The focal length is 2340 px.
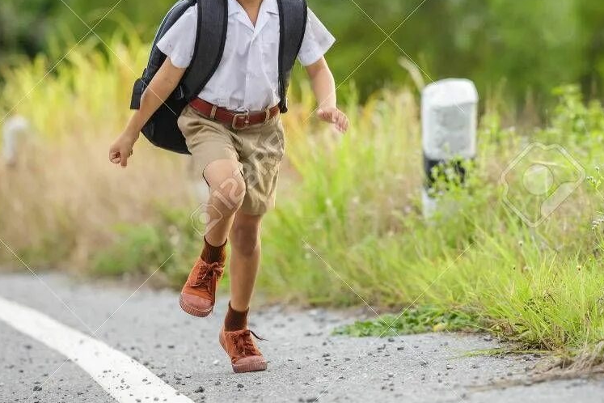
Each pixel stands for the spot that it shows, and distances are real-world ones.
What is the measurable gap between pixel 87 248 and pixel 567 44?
49.0ft

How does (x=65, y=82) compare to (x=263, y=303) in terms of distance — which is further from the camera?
(x=65, y=82)

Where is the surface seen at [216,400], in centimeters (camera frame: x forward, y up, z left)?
(816, -69, 30)

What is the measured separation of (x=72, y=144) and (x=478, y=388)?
46.5 feet

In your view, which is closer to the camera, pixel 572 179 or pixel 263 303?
pixel 572 179

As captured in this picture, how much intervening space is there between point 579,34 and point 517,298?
22805 mm

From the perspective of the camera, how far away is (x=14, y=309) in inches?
563

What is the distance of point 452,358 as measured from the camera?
8.85 metres

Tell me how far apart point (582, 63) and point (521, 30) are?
1039mm

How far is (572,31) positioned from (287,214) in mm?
17653

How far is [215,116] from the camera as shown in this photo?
919 centimetres

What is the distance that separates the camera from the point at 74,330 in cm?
1232

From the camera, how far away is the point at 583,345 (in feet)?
26.9

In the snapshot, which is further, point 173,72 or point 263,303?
point 263,303

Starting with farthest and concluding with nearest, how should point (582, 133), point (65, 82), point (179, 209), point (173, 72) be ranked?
1. point (65, 82)
2. point (179, 209)
3. point (582, 133)
4. point (173, 72)

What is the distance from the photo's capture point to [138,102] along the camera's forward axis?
9203 millimetres

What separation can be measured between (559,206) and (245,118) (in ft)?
7.48

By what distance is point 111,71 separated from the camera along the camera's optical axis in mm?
25193

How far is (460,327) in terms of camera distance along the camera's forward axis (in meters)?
10.1

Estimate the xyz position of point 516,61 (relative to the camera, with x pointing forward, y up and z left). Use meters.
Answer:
(32.28, 1.93, -2.97)

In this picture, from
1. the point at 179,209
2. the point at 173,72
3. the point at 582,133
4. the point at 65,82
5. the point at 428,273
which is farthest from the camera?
the point at 65,82

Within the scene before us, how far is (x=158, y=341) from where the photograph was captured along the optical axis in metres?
11.3

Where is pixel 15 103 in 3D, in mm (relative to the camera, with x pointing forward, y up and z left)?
(25286, 1060, 3083)
